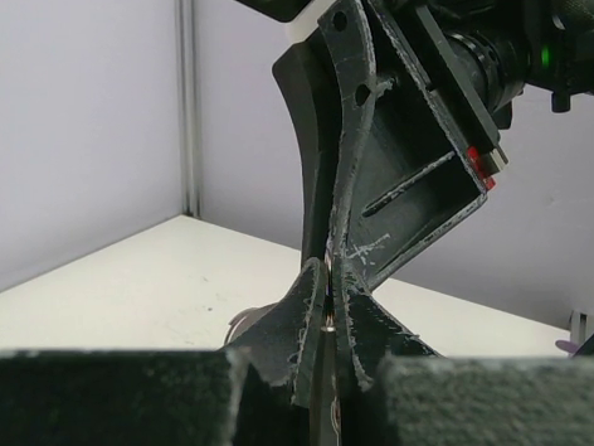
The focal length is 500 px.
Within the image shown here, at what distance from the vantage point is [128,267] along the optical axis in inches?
30.53

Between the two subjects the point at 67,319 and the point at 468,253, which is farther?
the point at 468,253

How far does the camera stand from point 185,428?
0.104ft

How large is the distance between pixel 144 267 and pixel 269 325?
72.2cm

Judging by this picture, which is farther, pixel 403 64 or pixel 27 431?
pixel 403 64

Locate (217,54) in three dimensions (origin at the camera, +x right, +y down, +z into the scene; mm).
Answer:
(-142, -301, 886)

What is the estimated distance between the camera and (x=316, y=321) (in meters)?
0.095

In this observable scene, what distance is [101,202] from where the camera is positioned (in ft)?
2.746

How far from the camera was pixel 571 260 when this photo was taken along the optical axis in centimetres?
68.4

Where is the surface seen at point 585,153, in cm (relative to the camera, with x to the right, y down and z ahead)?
(38.6, -9.3, 62.8)

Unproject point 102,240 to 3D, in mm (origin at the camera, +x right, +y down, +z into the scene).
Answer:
(-325, 28, 853)

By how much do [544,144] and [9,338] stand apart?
0.725 metres

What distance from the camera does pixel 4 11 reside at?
2.098 ft

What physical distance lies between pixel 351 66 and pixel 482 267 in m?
0.640

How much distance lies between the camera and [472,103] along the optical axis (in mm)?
200

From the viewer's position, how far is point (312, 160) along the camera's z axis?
0.680 feet

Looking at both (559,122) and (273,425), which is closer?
(273,425)

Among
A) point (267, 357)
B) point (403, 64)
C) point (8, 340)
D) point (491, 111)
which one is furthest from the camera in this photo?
point (8, 340)

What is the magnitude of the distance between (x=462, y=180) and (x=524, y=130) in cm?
53.8

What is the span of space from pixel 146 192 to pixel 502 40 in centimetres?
76.9

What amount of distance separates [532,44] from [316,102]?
0.136 metres

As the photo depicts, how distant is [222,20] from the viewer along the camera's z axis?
857 millimetres

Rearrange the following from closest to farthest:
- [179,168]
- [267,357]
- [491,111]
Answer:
[267,357] < [491,111] < [179,168]
